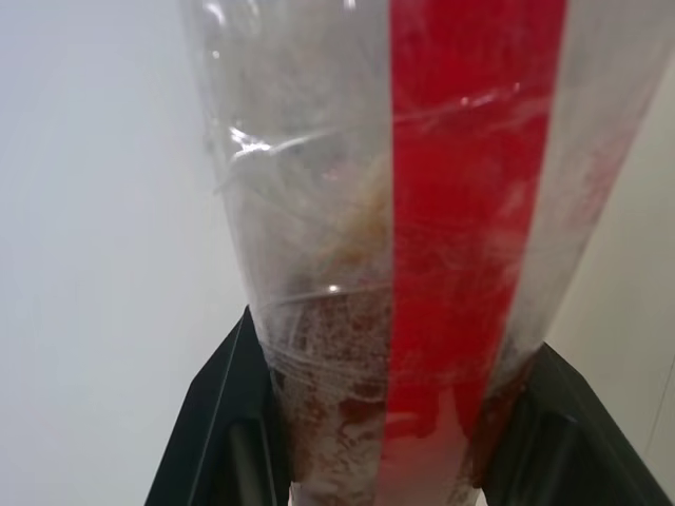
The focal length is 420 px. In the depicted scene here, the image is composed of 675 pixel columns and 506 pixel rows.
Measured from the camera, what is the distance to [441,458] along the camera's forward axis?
0.205 feet

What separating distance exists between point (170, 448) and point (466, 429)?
0.042 meters

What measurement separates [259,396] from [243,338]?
11mm

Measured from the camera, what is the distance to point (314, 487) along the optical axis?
68mm

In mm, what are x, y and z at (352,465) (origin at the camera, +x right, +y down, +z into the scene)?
(2, 32, 63)

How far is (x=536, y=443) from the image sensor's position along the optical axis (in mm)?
63

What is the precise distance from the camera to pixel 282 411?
6.3 cm

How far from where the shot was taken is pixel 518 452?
6.5 centimetres

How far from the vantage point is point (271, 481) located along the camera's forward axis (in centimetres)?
6.5

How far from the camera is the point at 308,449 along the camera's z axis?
0.064m

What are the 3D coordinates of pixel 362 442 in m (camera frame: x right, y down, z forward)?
(0.004, 0.027, 0.061)

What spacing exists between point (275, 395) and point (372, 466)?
0.059ft

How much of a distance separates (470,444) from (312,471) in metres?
0.025

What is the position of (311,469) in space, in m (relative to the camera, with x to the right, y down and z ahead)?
(-0.004, 0.034, 0.066)

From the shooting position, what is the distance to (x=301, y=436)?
6.4 centimetres

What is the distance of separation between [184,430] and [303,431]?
0.057 ft

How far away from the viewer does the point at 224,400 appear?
0.062 m
